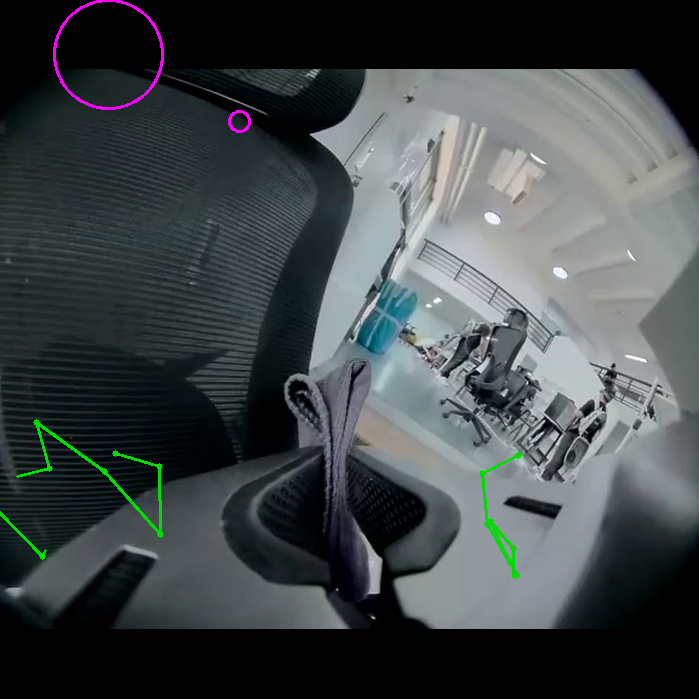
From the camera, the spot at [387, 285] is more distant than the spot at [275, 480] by 2249 mm.
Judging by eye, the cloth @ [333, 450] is 93 mm from the camera.
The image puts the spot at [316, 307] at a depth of 199 mm.
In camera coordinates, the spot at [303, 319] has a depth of 184 mm.
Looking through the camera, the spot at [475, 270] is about 5905 mm away.
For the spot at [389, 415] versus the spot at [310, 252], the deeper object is the spot at [389, 415].
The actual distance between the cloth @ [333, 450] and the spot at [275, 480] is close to 39 mm.
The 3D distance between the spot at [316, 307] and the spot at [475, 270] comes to 7917 mm.
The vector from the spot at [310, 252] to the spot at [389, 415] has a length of 1230 mm.
